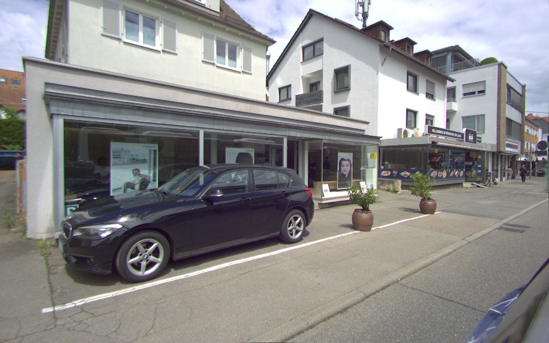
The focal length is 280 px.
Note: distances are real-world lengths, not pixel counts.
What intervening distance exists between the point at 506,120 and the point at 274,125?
97.6 feet

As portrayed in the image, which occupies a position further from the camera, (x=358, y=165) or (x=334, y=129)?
(x=358, y=165)

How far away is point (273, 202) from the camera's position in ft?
16.5

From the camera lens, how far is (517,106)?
30.8 metres

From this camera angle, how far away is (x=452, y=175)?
18207mm

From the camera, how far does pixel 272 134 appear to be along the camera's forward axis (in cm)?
765

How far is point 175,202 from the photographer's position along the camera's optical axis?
152 inches

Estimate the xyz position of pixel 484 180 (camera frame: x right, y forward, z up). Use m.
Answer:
(16.92, 22.48, -0.95)

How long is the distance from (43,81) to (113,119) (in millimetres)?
1330

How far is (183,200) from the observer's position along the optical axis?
4.11 m

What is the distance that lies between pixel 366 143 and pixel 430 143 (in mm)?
6721

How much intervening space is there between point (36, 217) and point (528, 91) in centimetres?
4556

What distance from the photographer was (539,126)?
55501mm

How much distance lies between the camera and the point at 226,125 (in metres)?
6.68

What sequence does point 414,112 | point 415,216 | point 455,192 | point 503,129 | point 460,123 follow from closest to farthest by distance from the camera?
point 415,216, point 455,192, point 414,112, point 503,129, point 460,123

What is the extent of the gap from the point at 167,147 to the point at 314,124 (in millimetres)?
5537

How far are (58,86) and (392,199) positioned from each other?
11088mm

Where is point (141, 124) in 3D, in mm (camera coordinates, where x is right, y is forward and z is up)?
(-2527, 5561, 826)

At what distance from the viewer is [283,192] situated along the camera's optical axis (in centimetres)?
501

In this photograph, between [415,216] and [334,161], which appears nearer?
[415,216]

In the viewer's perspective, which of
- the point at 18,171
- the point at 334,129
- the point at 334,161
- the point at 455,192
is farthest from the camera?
the point at 455,192

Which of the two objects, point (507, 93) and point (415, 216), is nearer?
point (415, 216)

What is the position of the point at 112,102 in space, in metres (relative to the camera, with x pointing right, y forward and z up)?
(-2.89, 5.17, 1.15)
